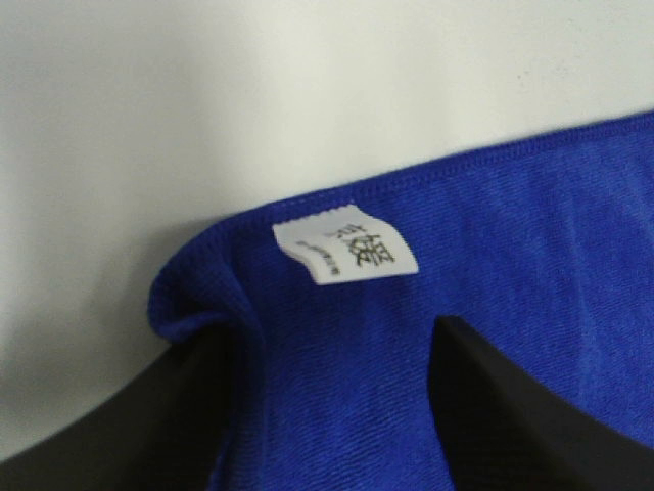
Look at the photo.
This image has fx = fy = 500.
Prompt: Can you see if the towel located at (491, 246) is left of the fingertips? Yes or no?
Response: No.

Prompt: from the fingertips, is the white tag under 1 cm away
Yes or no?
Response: No.

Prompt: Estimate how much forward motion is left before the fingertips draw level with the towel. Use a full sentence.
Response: The fingertips would draw even with the towel after a forward move of 4.5 cm.

